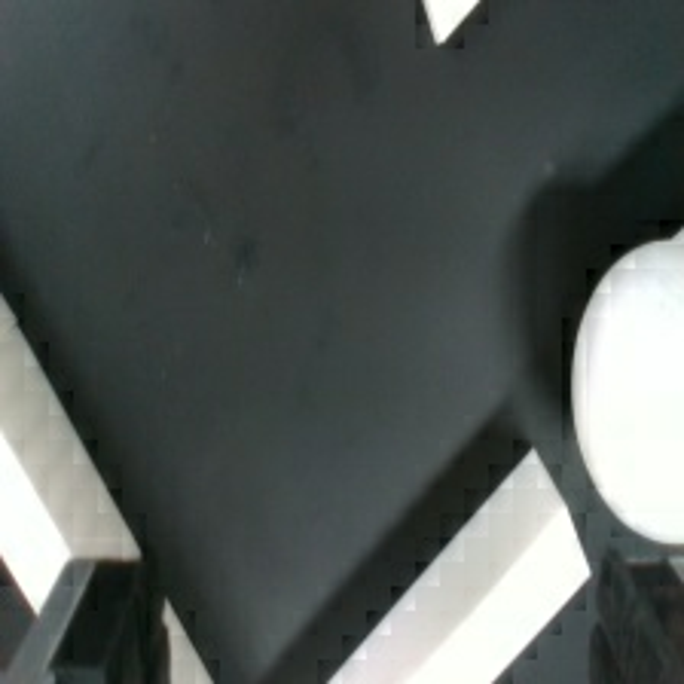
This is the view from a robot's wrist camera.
Query: How far from the point at (380, 642) is the bulb at (627, 383) in cm? Just the number.
Result: 11.3
Query: How far from the point at (206, 606) is the point at (648, 410) in cm? Just the number.
Result: 18.0
Query: How far from the point at (422, 288) is the point at (261, 380) in cm? Just the number.
Result: 7.0
Query: How far from the point at (227, 239) is the point at (312, 157) in cm? Just the number.
Result: 3.8
Query: What's the range from the camera to the bulb at (627, 383) in cm? Just the number.
Result: 16.2
Query: If I'm looking through this camera, how far away is the point at (422, 288) in cm? Just the number.
Result: 19.7
Query: I need to know which of the point at (648, 410) and the point at (312, 157) is farther from the camera.
Result: point at (312, 157)
Query: Find the depth of the point at (206, 606). In cm, please. Just the number.
Result: 21.6
